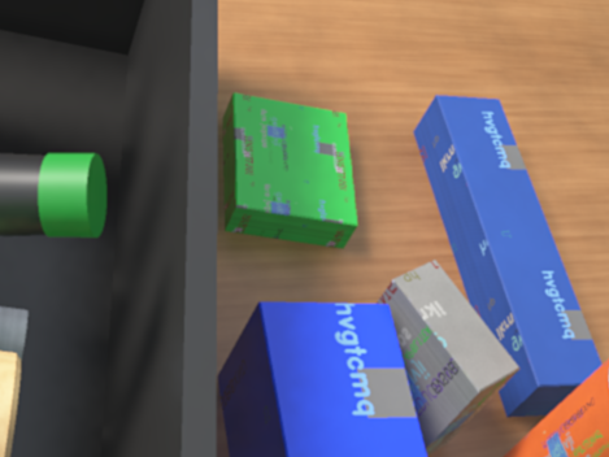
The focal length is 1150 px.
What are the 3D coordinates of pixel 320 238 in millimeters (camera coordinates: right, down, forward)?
(9, 6, 660)

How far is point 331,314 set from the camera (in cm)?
54.6

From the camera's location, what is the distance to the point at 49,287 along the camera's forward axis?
0.59 metres

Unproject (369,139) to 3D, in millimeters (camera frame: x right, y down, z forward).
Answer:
(41, -56, 730)

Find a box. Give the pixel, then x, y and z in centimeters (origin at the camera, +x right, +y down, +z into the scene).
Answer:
[505, 251], at (11.5, 1.3, 65.9)

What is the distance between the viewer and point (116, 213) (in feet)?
2.06

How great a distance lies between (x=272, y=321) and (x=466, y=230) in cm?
19.0

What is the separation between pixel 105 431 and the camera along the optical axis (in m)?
0.54

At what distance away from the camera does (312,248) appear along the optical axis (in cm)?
66.4

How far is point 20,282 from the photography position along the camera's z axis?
584mm

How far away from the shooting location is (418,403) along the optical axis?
0.57 m

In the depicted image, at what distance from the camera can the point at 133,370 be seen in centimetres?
49.3
